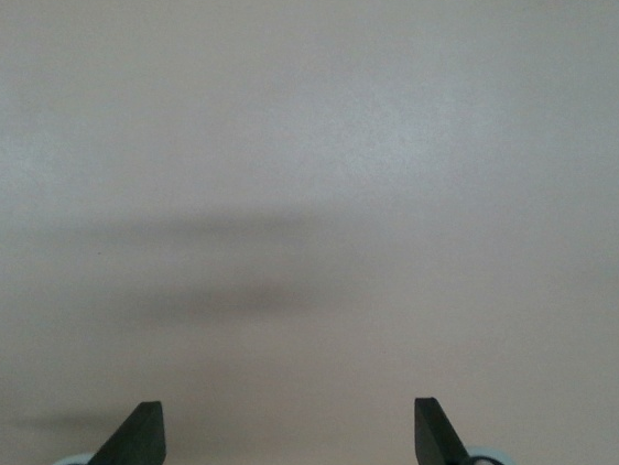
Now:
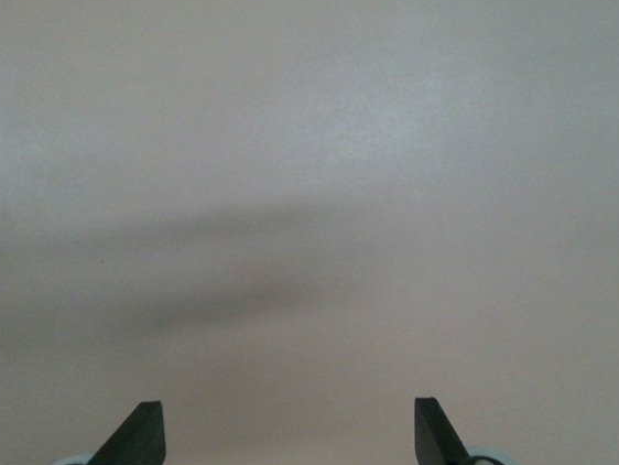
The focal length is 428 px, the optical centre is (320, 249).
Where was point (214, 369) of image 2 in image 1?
[201, 371]
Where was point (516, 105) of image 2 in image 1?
[524, 137]
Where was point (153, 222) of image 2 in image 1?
[155, 217]
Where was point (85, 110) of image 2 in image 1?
[98, 100]
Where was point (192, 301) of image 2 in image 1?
[186, 300]
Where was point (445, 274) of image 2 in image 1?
[441, 297]
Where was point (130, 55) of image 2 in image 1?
[149, 51]
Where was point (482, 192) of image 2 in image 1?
[485, 219]
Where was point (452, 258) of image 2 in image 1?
[449, 281]
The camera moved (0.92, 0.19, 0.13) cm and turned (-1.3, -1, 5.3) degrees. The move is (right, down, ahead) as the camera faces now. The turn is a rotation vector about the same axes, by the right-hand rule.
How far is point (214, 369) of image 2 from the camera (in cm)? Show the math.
Match in image 1: (201, 371)
Lens distortion: small
Corrected for the turn = (201, 371) rotated by (1.3, 1, -5.3) degrees = (221, 370)
Parallax in x = 221 − 214 = 7 px, too small to triangulate
Depth by eye ≈ 58.2 cm
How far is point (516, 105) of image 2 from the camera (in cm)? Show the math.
Match in image 1: (524, 137)
Lens distortion: small
Corrected for the turn = (524, 137) rotated by (1.3, 1, -5.3) degrees = (523, 107)
Parallax in x = 523 − 516 = 7 px, too small to triangulate
Depth by eye ≈ 50.9 cm
